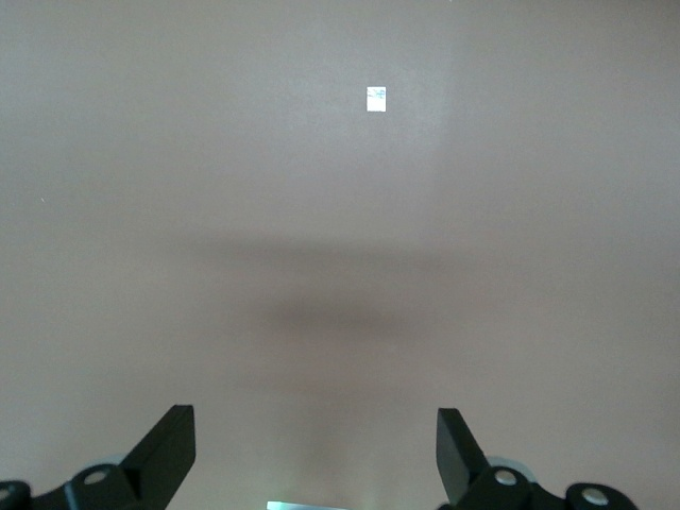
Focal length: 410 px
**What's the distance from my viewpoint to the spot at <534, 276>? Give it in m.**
Approx. 0.572 meters

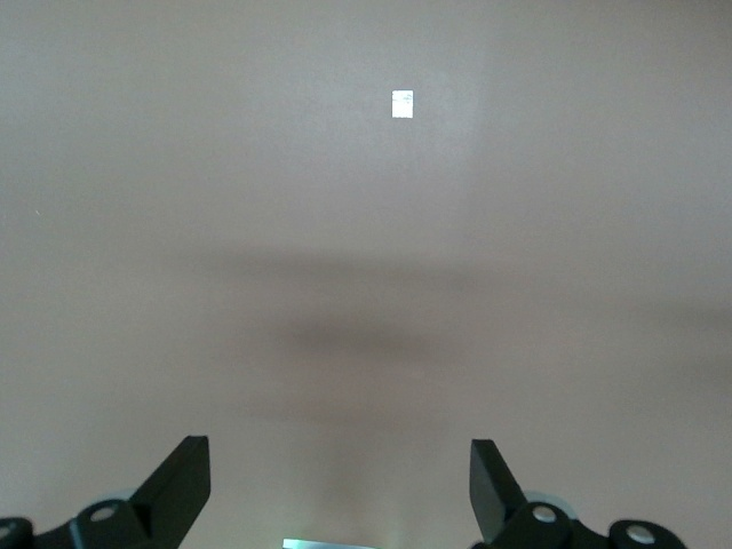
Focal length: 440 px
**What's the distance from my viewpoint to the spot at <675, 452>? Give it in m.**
Approx. 0.627 meters

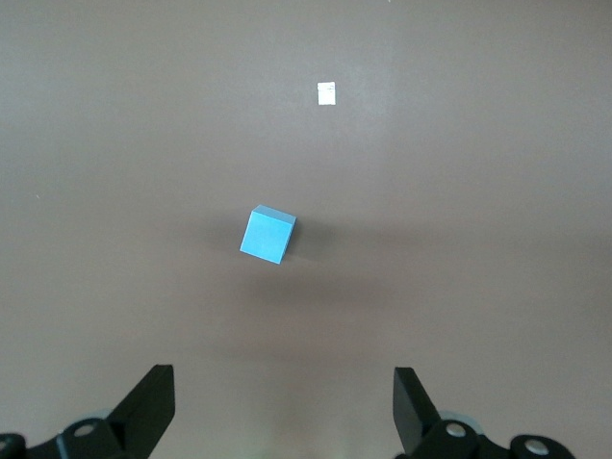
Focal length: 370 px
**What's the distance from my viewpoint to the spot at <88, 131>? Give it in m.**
Approx. 0.551 meters

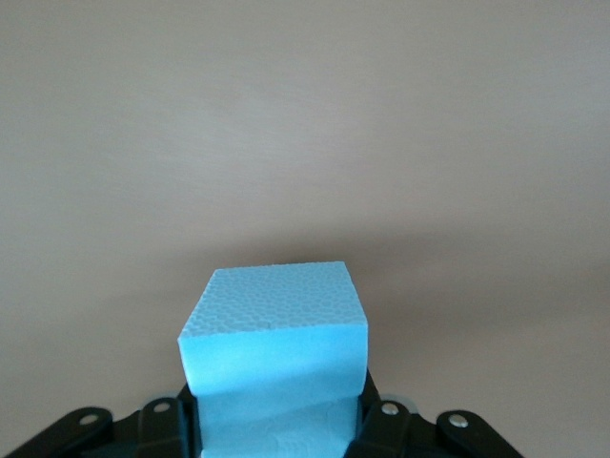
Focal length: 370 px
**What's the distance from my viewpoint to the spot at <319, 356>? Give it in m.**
Approx. 0.124 meters

